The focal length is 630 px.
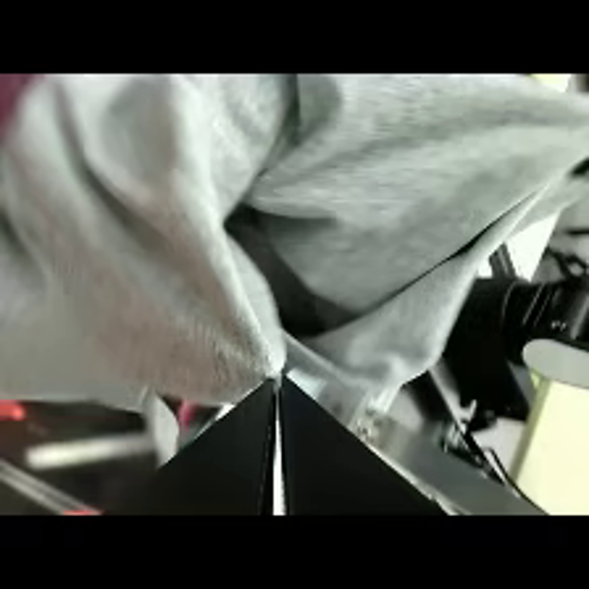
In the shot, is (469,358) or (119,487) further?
(469,358)

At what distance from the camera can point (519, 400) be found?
0.654 meters

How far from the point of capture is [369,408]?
580 millimetres

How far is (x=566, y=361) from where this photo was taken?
576mm

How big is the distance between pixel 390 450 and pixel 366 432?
34 mm

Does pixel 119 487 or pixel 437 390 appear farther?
pixel 437 390

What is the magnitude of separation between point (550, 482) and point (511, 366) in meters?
0.309

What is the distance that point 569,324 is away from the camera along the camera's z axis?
569mm

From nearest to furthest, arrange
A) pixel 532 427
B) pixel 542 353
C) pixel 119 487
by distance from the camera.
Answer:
1. pixel 119 487
2. pixel 542 353
3. pixel 532 427

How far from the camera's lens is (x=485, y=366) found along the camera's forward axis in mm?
639

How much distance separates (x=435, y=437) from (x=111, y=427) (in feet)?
1.318

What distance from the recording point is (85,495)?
0.388 metres

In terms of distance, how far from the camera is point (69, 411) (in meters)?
0.378

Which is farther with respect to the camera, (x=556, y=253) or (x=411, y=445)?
(x=556, y=253)

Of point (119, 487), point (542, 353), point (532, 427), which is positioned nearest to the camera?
point (119, 487)

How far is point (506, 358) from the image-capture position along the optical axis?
24.34 inches

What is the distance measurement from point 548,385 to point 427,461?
0.414 meters

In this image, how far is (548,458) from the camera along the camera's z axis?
0.833 m

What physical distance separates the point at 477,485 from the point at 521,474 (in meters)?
0.347

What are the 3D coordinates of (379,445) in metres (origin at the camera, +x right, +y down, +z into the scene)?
(0.091, 0.122, 0.543)

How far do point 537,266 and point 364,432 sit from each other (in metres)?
0.452

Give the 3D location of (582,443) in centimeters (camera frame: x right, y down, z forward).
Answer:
(45.0, 20.3, 92.3)

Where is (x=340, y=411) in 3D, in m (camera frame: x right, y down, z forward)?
(0.060, 0.098, 0.577)
